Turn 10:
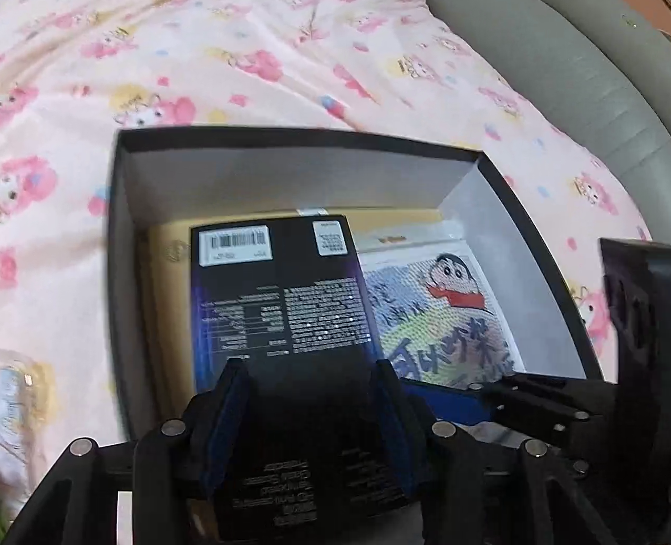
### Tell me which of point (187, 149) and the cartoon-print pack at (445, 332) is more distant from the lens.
I think the cartoon-print pack at (445, 332).

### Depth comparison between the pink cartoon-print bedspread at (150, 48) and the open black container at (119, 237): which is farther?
The pink cartoon-print bedspread lies farther out.

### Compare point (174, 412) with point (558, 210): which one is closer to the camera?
That would be point (174, 412).

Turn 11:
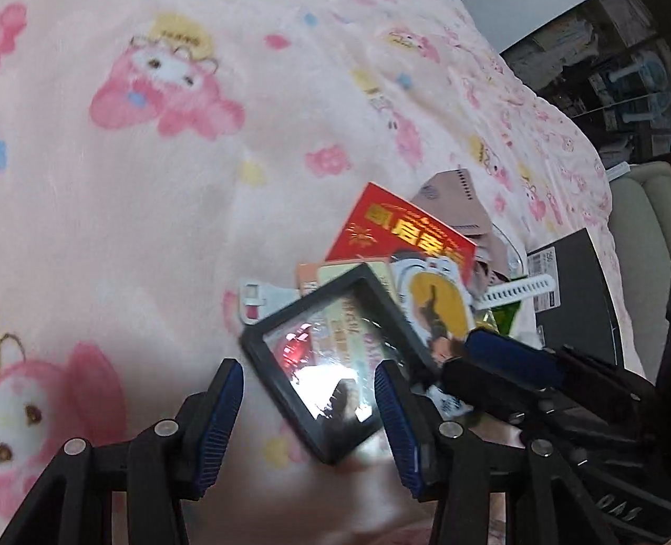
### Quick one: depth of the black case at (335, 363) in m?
Depth: 0.139 m.

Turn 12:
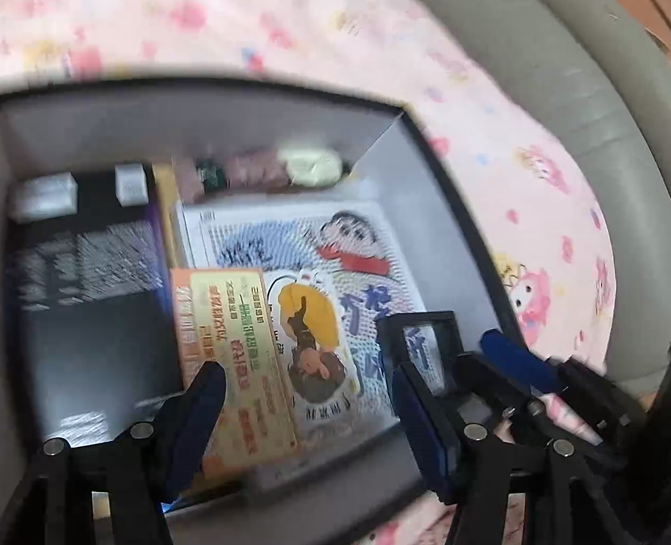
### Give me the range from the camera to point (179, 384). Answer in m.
About 0.134 m from the camera.

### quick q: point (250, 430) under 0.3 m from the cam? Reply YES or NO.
YES

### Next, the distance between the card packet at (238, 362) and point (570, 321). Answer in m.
I'd say 0.356 m.

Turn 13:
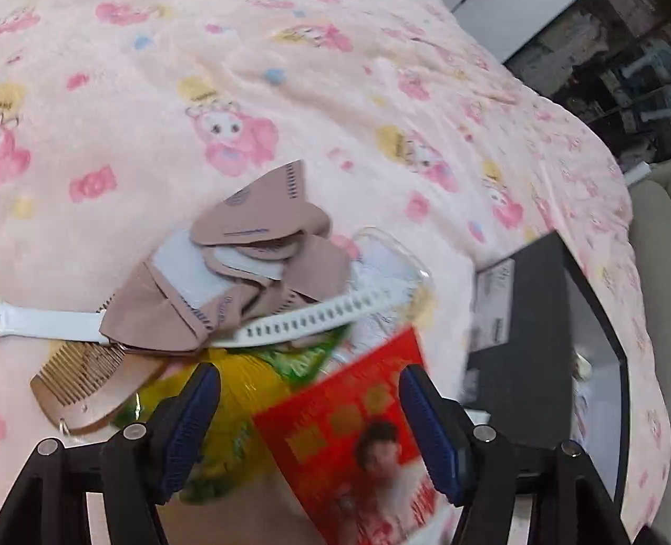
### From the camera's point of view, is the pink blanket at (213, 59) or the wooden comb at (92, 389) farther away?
My answer is the pink blanket.

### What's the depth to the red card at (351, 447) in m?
0.126 m.

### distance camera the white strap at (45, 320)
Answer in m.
0.109 m.

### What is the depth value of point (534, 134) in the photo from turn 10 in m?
Looks like 0.401 m.

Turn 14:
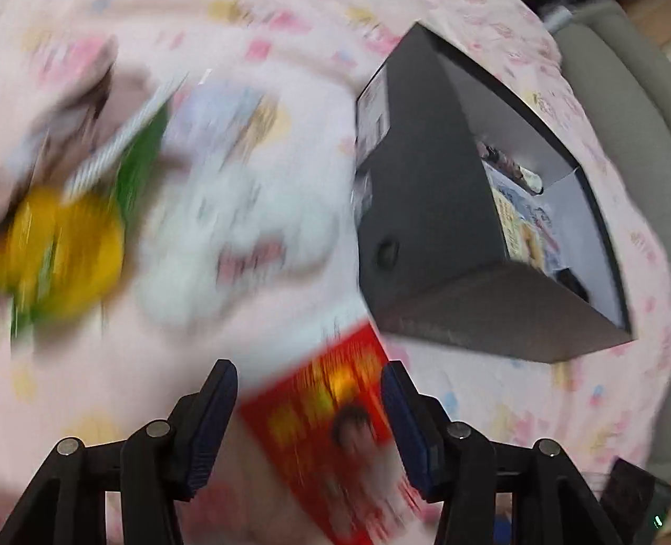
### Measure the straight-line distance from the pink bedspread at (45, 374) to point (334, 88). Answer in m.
Estimated: 0.272 m.

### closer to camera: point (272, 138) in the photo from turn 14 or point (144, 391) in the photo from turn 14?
Point (144, 391) in the photo from turn 14 is closer.

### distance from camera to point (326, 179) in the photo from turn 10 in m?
0.214 m or so.

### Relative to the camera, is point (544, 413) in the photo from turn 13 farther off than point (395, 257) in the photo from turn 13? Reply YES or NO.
NO

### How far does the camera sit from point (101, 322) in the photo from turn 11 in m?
Approximately 0.089 m.

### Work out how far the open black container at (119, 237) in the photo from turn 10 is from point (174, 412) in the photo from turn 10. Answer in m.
0.094 m or so.

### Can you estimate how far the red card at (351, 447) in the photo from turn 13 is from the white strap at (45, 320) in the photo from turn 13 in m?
About 0.159 m.

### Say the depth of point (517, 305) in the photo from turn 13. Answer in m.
The depth is 0.240 m.

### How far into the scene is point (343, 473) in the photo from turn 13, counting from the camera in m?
About 0.124 m from the camera.

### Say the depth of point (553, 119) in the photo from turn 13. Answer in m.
Its depth is about 0.735 m.

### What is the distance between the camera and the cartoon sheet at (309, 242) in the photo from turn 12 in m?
The depth is 0.209 m.

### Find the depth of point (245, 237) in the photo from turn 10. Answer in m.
Depth: 0.185 m.

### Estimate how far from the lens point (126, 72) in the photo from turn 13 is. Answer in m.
Depth: 0.166 m.

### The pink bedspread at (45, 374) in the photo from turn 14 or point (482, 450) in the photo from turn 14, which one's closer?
Should be point (482, 450) in the photo from turn 14.

